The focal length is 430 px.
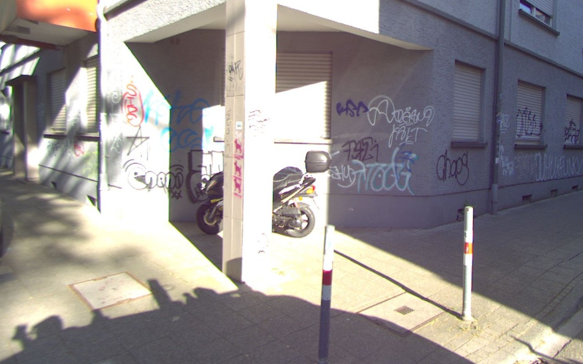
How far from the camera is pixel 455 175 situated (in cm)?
714

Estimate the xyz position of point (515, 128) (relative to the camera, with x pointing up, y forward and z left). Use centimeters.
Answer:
(108, 858, -475)

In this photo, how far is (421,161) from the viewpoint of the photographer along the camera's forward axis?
262 inches

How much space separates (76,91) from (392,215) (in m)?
6.66

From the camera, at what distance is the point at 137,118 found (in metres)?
7.04

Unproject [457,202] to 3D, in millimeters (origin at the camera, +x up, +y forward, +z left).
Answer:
(-346, 7263, -2917)

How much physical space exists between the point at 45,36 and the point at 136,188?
4.19 metres

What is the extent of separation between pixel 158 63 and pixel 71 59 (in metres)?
3.35

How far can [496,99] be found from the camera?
7907 millimetres

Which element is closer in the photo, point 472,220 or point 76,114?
point 472,220

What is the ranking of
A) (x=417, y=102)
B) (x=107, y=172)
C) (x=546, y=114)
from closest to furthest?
(x=417, y=102), (x=107, y=172), (x=546, y=114)

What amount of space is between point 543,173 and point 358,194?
5.88 metres

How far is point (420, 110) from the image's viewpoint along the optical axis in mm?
6576

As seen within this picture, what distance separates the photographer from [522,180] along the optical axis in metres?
9.05

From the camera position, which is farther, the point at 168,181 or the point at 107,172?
the point at 107,172

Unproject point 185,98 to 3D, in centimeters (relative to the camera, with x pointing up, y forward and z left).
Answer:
(128, 691, 166)

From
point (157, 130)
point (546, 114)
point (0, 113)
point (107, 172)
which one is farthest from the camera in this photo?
point (0, 113)

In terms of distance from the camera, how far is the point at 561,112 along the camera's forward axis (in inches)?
409

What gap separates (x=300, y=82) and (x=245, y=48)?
8.56 feet

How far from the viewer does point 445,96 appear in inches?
266

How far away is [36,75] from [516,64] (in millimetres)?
11637

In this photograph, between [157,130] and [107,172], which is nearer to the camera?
[157,130]

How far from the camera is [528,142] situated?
9110 millimetres
